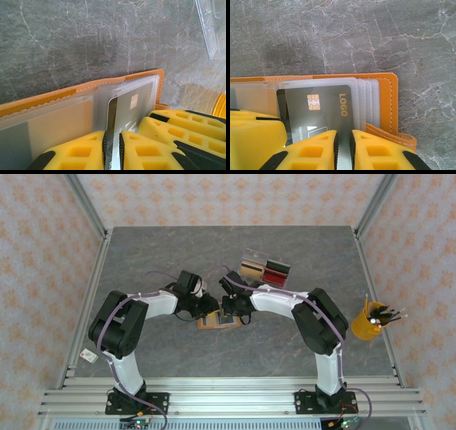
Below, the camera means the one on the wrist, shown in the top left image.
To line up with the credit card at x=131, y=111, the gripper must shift right.
